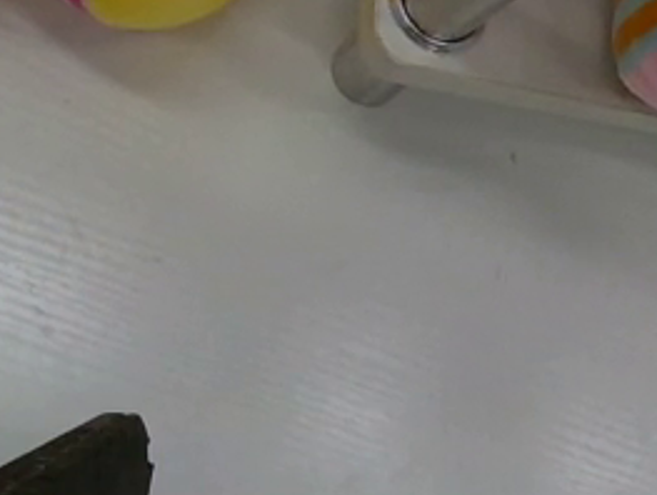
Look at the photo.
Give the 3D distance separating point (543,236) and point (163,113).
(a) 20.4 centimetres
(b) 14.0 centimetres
b
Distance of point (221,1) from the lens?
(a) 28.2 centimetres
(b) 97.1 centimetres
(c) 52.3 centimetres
a
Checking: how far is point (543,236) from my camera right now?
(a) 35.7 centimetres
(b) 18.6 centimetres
a
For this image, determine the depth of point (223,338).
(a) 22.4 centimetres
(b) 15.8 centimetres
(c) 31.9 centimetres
c
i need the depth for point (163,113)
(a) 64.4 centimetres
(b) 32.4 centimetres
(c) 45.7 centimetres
b
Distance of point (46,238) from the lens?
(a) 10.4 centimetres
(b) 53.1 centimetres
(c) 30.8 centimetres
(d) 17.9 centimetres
c
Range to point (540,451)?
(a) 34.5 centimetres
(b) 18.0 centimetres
a
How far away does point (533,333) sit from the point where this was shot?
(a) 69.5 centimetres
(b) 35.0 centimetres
b
